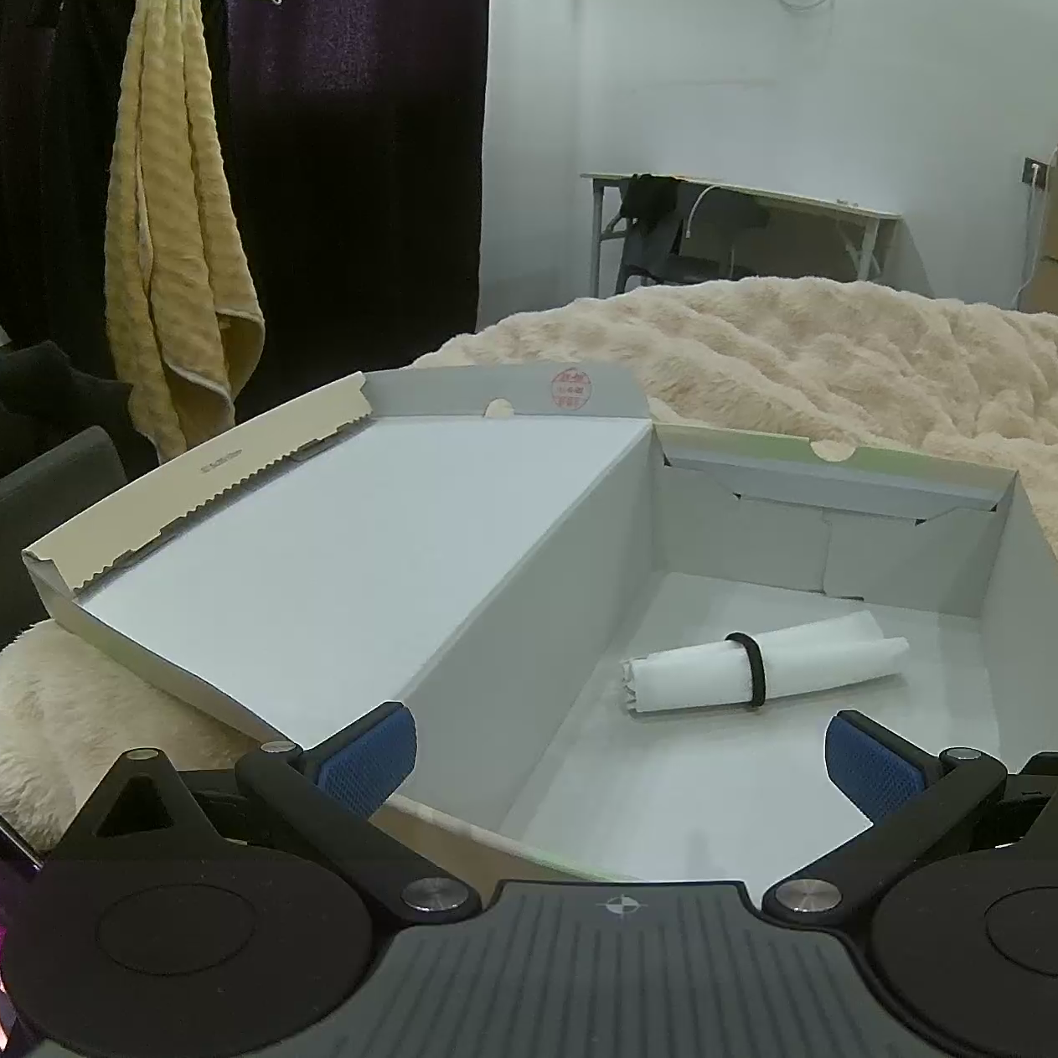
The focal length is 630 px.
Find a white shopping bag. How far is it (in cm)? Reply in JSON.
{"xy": [833, 659], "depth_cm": 35.3}
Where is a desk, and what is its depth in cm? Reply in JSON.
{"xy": [755, 188], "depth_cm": 160.2}
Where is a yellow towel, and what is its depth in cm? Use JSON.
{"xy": [182, 220], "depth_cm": 75.9}
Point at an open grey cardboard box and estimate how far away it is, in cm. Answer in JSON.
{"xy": [1053, 572], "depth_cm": 28.4}
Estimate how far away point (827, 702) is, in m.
0.360
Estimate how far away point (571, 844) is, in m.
0.287
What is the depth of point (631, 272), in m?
1.894
